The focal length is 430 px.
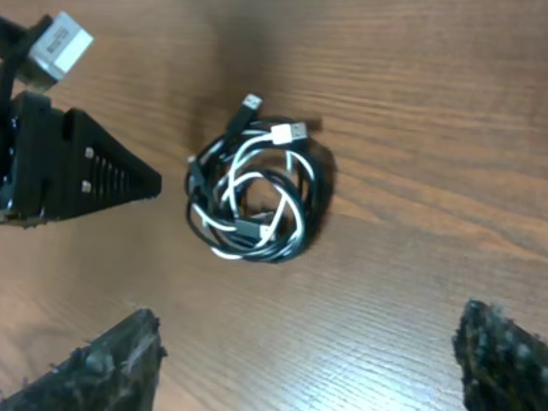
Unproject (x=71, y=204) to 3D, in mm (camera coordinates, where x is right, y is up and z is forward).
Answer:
(-116, 1, 253)

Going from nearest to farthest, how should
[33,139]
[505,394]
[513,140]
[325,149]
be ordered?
1. [505,394]
2. [33,139]
3. [513,140]
4. [325,149]

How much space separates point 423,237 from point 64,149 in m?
0.23

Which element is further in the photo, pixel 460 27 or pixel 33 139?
pixel 460 27

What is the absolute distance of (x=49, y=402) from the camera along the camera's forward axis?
68mm

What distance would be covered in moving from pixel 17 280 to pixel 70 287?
9.7cm

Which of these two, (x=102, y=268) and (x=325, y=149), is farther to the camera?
(x=102, y=268)

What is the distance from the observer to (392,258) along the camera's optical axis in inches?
11.56

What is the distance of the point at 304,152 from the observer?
13.05 inches

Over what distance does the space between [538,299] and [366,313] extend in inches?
4.22

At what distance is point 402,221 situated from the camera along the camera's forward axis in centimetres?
29.5

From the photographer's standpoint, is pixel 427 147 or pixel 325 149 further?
pixel 325 149

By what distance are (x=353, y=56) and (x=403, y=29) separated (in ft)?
0.14

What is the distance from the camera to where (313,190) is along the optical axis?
1.055 feet

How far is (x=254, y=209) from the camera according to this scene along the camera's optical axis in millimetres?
361

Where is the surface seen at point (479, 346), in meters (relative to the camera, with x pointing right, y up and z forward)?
(0.041, -0.028, 0.084)

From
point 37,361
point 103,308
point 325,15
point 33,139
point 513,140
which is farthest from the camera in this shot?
point 37,361

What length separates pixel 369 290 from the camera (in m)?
0.30

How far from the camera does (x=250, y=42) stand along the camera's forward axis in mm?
397

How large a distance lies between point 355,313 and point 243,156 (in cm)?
15.0

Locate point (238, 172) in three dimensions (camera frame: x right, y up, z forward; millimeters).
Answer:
(-29, 28, 361)

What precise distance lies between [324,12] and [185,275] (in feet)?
0.85

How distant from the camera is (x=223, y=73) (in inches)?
16.04
